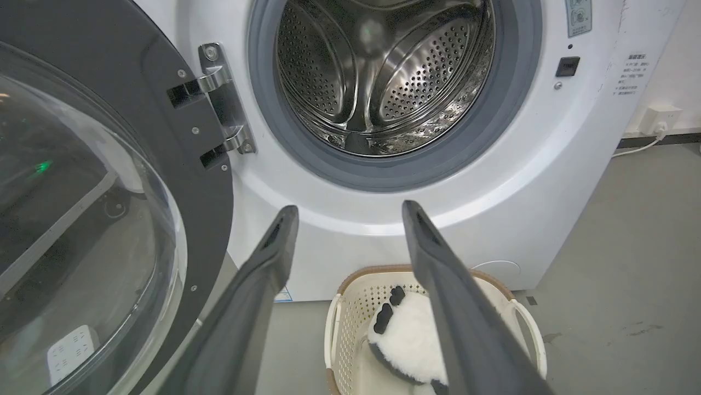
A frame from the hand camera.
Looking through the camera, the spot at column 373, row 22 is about 594mm away.
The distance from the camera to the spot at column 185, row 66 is 264mm.
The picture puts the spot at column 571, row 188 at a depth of 387mm.
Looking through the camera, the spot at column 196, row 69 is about 310mm away.
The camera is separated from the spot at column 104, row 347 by 265mm.
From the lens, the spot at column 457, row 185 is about 412mm away.
